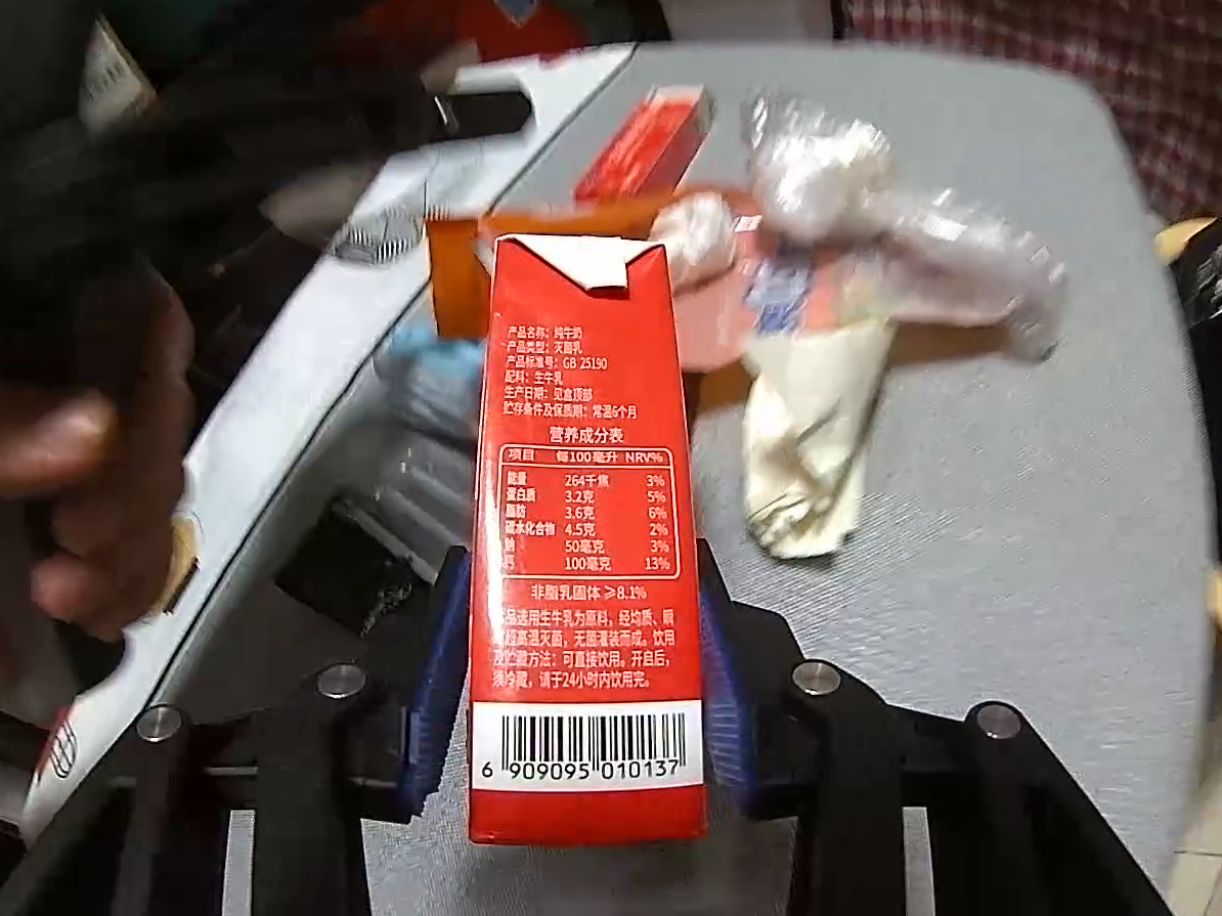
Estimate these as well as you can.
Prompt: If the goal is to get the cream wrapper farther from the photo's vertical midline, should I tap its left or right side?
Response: left

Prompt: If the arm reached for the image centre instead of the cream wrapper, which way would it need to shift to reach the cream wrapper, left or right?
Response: right

